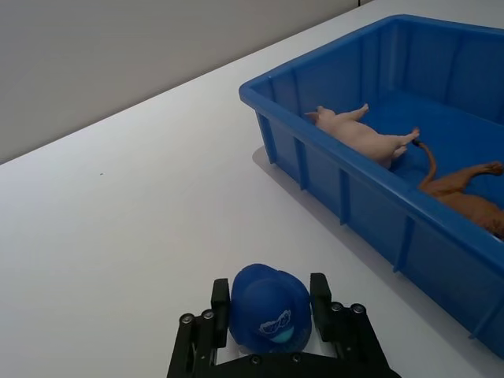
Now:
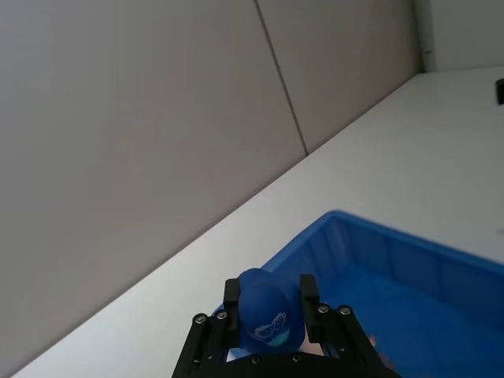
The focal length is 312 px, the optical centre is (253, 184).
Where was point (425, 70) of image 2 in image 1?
out of view
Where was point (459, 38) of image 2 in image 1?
out of view
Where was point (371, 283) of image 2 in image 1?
[416, 107]
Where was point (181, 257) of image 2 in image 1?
[201, 80]
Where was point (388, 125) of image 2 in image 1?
out of view
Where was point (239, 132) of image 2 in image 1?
out of view
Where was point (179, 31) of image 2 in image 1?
out of view
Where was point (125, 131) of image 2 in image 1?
out of view
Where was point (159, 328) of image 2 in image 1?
[173, 128]
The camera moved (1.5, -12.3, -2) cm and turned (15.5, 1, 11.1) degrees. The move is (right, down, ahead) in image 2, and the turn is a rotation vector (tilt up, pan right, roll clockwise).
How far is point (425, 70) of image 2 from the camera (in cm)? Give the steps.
In image 1: out of view, so can't triangulate
Depth by eye ≈ 77.1 cm
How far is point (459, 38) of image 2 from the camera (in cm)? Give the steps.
In image 1: out of view, so can't triangulate
Depth by eye ≈ 67.2 cm
